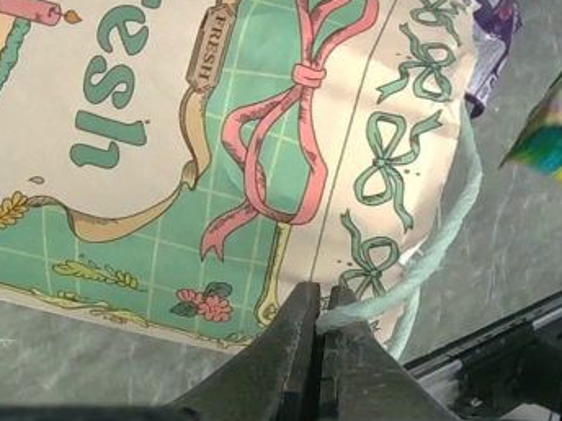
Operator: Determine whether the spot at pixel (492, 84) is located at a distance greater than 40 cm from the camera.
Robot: yes
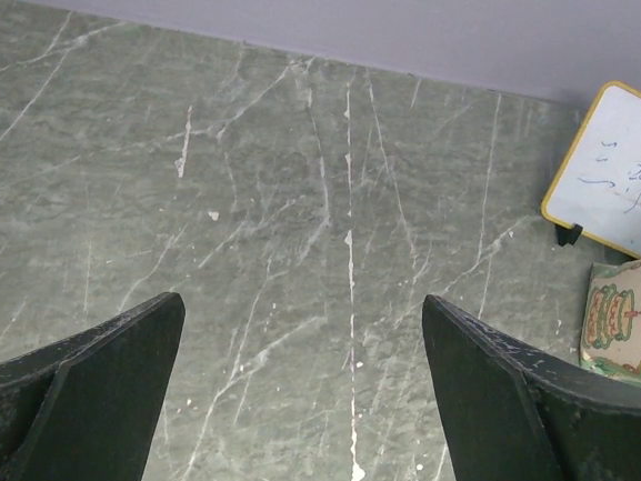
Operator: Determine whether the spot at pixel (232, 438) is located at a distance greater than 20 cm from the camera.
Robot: yes
